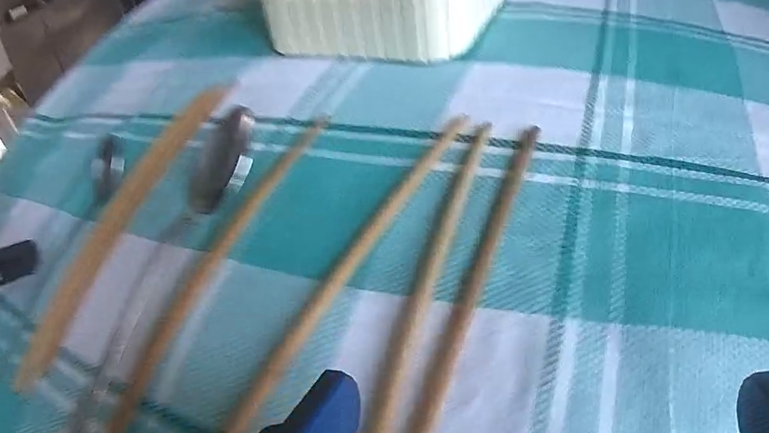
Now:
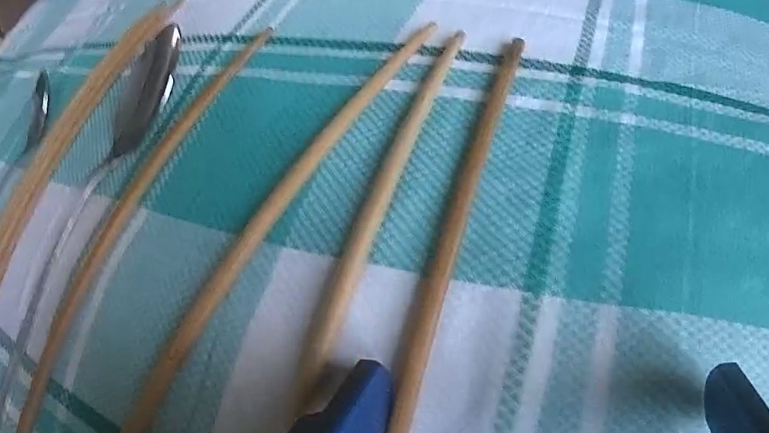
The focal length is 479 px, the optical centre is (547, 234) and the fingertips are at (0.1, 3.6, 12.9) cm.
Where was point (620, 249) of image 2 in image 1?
[620, 285]
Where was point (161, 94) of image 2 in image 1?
[234, 165]
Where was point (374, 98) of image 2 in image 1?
[425, 176]
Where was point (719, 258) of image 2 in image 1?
[697, 285]
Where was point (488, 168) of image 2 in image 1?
[518, 228]
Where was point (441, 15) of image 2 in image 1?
[470, 108]
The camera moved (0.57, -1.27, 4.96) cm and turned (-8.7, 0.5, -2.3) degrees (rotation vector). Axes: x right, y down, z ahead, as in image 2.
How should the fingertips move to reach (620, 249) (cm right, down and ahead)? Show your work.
In image 1: (620, 285)
Lens distortion: small
Corrected for the turn = (620, 285) rotated by (8.7, -0.5, 2.3) degrees = (615, 215)
Parallax in y = 215 − 249 = -34 px
Pixels from centre = 215 − 234 = -19 px
Depth = (focal length × move down − pixels from centre × move ahead) ÷ parallax = (479 × (-1.27) − (-19) × 4.96) ÷ (-34) = (-608.33 − (-94.24)) ÷ (-34) = -514.09 ÷ (-34) = 15.1 cm
Right of the camera = (x − centre x) × depth ÷ focal length = (620 − 547) × 15.1 ÷ 479 = 2.3 cm
Down from the camera = (y − centre y) × depth ÷ focal length = (249 − 234) × 15.1 ÷ 479 = 0.5 cm
Offset = (right, down, depth) − fingertips = (2.3, 0.5, 15.1) − (0.1, 3.6, 12.9) = (2.2, -3.1, 2.2) cm
Would closing now pinch that exact spot? no
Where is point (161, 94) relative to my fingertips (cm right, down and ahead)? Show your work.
In image 1: (234, 165)
Lens distortion: too large to triangulate
Depth ≈ 14.7 cm
Right of the camera ≈ -16.4 cm
Down from the camera ≈ -5.9 cm
Offset = (right, down, depth) − fingertips = (-16.4, -5.9, 14.7) − (0.1, 3.6, 12.9) = (-16.5, -9.5, 1.8) cm
Would closing now pinch that exact spot? no
